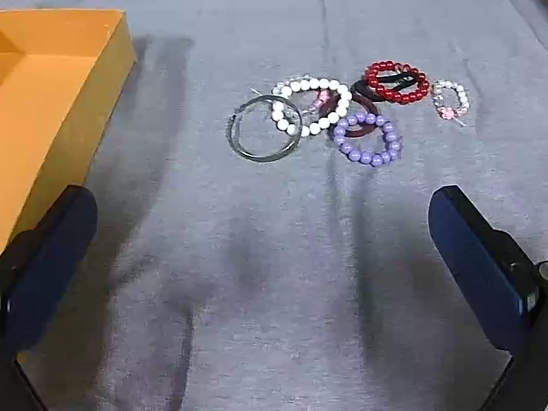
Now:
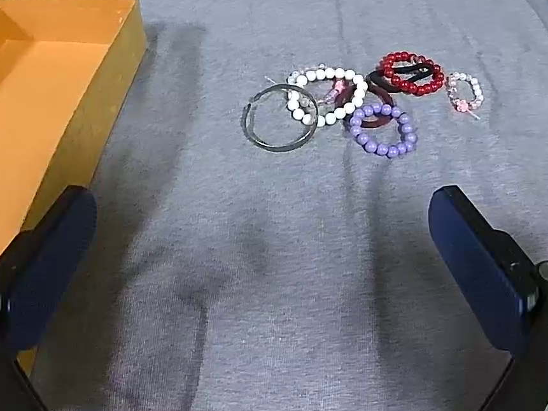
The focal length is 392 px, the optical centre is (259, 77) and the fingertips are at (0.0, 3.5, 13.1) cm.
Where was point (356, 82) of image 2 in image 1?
[341, 92]
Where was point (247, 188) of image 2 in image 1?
[231, 198]
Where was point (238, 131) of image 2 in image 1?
[223, 141]
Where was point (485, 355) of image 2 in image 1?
[479, 358]
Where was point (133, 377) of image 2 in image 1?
[121, 383]
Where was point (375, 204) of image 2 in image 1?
[359, 212]
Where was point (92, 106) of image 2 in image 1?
[80, 118]
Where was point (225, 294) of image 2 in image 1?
[211, 301]
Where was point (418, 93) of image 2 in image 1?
[403, 101]
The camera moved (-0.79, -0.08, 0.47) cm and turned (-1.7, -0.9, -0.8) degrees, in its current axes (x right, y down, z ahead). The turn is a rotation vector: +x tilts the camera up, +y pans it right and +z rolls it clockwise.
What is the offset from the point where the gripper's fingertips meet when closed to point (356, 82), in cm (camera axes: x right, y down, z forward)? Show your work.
Match in image 1: (341, 92)
Lens distortion: small
Corrected for the turn = (341, 92) rotated by (1.7, 0.9, 0.8) degrees = (347, 82)
Shift in x = 347 - 356 = -9 px, too small to triangulate
Depth ≈ 34.7 cm
Right of the camera ≈ 8.8 cm
Down from the camera ≈ 0.5 cm
Offset = (right, down, depth) - fingertips = (8.8, 0.5, 34.7) - (0.0, 3.5, 13.1) = (8.8, -3.0, 21.6) cm
Is that point where the fingertips would close? no
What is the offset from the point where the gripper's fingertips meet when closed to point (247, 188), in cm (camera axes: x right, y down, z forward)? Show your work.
Match in image 1: (231, 198)
Lens distortion: small
Corrected for the turn = (231, 198) rotated by (1.7, 0.9, 0.8) degrees = (236, 185)
Shift in x = 236 - 247 = -11 px
Pixels from centre = 236 - 259 = -23 px
Depth = (focal length * move right - pixels from centre * move ahead) / shift = (392 * (-0.79) - (-23) * 0.47) / (-11) = (-309.68 - (-10.81)) / (-11) = -298.87 / (-11) = 27.2 cm
Right of the camera ≈ -0.9 cm
Down from the camera ≈ 8.0 cm
Offset = (right, down, depth) - fingertips = (-0.9, 8.0, 27.2) - (0.0, 3.5, 13.1) = (-0.9, 4.5, 14.1) cm
Is that point where the fingertips would close? no
